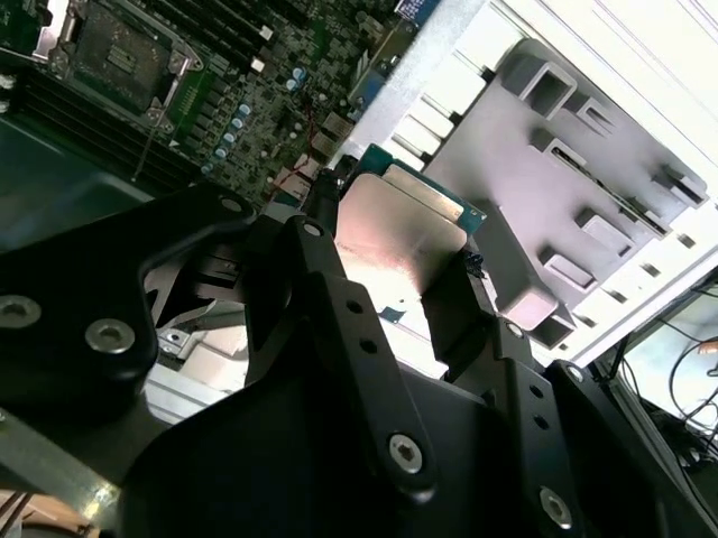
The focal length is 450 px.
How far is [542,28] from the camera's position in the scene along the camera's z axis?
1.070 ft

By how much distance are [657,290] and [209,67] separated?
46.7 cm

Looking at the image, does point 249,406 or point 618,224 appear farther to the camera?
point 618,224

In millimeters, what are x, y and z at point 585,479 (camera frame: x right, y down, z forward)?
(48, 45, 93)

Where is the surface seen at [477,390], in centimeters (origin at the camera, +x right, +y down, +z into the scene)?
(2.8, 2.9, 10.3)

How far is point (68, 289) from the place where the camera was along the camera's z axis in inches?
2.64

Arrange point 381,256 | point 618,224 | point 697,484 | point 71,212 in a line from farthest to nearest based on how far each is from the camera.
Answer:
point 697,484, point 618,224, point 71,212, point 381,256

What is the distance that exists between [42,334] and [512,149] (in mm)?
371

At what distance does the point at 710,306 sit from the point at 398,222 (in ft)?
5.12

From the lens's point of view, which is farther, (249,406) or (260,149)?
(260,149)

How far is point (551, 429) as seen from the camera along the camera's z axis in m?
0.08

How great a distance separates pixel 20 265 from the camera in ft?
0.22

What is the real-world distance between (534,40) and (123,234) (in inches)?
13.46

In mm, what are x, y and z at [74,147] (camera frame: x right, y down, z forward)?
(-228, -96, 355)

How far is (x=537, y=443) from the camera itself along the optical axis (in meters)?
0.08

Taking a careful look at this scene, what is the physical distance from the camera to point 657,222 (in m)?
0.38

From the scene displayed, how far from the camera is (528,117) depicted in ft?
1.17

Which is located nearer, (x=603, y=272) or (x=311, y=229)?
(x=311, y=229)

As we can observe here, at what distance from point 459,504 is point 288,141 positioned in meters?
0.32

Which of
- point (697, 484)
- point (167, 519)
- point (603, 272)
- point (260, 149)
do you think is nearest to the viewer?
point (167, 519)

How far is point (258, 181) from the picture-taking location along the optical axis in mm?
371

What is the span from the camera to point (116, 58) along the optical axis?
0.32m

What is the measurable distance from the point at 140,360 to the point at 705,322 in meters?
1.69
